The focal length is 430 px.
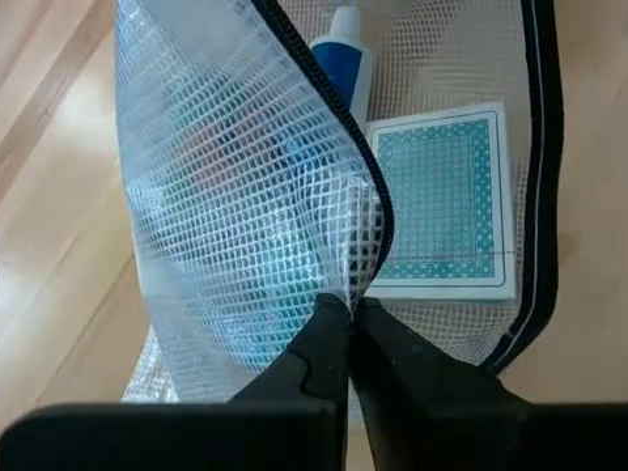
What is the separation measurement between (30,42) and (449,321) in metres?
0.34

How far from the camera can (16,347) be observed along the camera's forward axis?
0.843 feet

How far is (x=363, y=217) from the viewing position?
109 mm

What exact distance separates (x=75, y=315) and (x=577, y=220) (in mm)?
281

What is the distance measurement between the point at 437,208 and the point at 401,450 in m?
0.15

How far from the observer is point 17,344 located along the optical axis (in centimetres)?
25.7

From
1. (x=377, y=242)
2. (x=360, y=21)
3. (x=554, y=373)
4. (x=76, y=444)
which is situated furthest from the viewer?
(x=360, y=21)

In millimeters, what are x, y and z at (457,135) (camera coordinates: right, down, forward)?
(72, -50, 212)

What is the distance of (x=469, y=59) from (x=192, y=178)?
0.17 meters

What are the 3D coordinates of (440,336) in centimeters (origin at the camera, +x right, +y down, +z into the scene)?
(5.8, 4.7, 19.5)

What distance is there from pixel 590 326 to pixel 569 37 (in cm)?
14.9

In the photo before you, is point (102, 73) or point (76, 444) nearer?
point (76, 444)

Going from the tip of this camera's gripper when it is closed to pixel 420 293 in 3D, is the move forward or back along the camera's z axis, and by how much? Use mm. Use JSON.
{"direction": "forward", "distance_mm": 89}

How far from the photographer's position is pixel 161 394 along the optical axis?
0.752 ft

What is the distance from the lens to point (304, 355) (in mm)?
72

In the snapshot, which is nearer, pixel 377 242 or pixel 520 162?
pixel 377 242

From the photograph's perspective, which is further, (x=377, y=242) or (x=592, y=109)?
(x=592, y=109)

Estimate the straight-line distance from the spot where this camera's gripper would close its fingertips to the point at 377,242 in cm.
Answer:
2.0

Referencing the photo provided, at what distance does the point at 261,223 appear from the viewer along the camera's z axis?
13.7 cm

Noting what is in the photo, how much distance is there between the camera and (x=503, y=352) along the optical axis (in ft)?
0.64

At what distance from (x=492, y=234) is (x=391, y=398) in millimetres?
148

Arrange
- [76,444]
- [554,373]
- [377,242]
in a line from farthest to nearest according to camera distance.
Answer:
[554,373] → [377,242] → [76,444]

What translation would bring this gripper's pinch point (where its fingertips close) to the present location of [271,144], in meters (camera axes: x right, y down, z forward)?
(-0.022, -0.048, 0.021)

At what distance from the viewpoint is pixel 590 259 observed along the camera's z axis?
20.0 cm

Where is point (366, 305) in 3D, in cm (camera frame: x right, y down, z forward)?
(1.2, 1.6, 9.9)

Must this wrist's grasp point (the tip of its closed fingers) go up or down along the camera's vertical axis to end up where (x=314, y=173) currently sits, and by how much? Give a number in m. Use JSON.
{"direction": "up", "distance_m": 0.038}

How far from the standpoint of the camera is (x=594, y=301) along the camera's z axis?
7.73 inches
